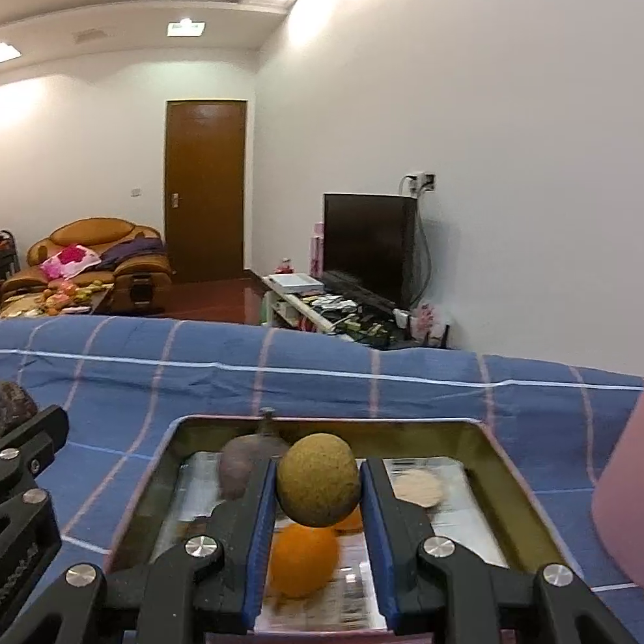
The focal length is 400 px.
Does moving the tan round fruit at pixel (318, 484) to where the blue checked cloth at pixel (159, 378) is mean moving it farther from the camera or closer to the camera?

farther

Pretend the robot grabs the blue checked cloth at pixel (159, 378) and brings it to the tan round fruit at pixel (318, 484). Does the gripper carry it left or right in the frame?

right

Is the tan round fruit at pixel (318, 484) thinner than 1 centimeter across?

no

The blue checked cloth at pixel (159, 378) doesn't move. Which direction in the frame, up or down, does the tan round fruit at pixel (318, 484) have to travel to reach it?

up

